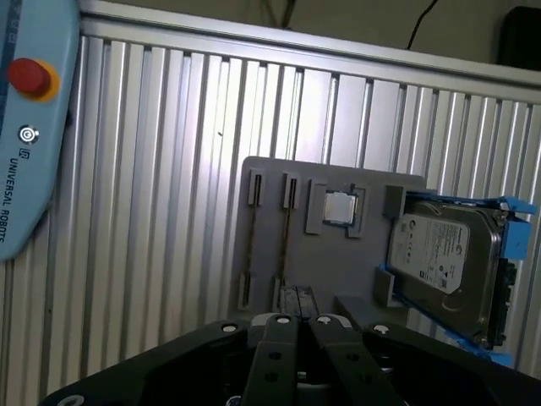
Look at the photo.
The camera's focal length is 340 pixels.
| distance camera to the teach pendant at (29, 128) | 303mm |
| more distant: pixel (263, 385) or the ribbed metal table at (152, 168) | The ribbed metal table at (152, 168) |
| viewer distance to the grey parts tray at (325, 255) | 370mm |
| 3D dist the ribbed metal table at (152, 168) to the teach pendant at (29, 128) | 113mm |
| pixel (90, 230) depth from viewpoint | 350mm |
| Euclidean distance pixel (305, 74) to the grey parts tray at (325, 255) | 197mm |
